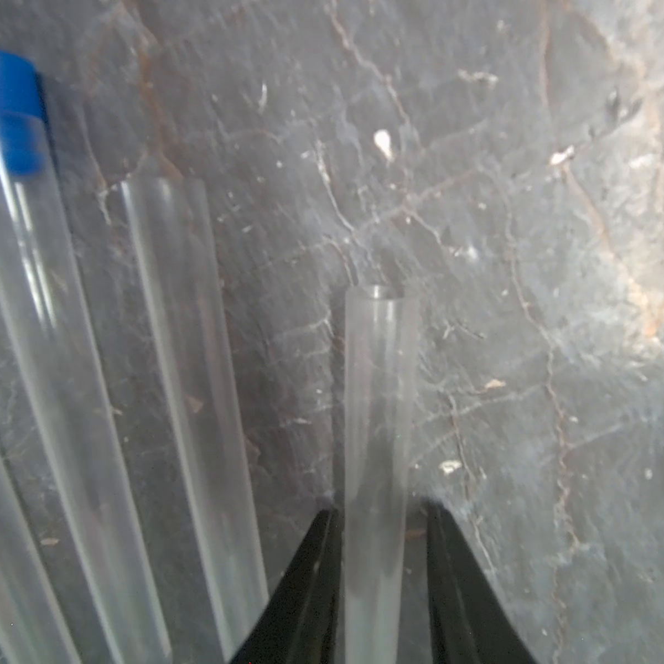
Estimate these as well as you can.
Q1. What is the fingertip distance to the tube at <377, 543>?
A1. About 4mm.

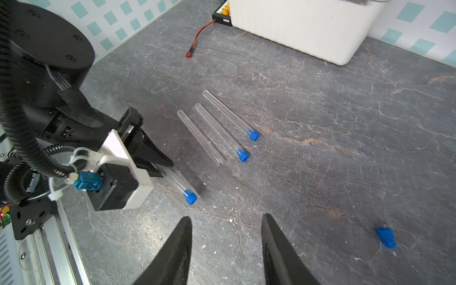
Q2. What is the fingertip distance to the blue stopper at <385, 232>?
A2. About 254mm.

